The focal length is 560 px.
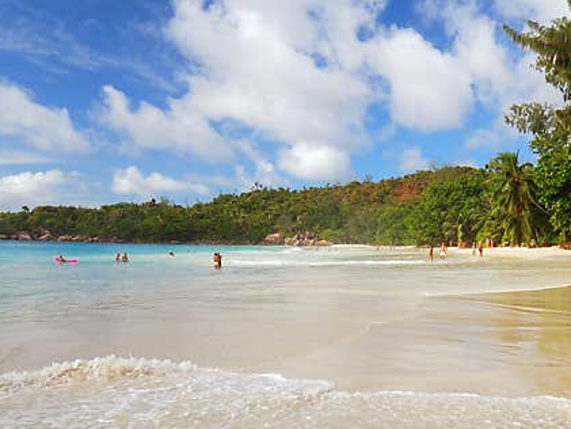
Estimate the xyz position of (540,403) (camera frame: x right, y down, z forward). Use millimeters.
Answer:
(1702, 1258, 3377)

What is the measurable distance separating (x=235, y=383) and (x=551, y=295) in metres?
9.53

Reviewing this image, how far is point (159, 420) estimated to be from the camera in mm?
3481

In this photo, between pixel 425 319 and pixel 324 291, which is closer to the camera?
pixel 425 319

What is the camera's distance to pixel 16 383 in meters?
4.75

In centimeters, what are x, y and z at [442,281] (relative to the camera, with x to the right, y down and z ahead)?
(509, 216, 1734)

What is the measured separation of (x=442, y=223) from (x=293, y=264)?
43.8 m

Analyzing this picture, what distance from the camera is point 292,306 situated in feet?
35.2

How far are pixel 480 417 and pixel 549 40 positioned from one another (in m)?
20.1

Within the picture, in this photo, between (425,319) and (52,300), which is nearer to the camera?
(425,319)

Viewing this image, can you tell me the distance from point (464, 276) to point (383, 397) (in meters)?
17.5

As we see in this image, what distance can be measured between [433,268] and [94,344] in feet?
76.0

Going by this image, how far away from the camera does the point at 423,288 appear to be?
48.0 ft

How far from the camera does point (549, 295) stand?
37.8 feet

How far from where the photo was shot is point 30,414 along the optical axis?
3805mm

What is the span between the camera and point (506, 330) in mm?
6697

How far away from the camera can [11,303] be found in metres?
13.2

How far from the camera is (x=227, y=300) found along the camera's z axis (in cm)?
1228

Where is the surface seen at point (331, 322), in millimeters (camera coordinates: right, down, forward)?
(696, 1604, 8102)

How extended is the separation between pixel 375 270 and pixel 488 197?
48.7 m
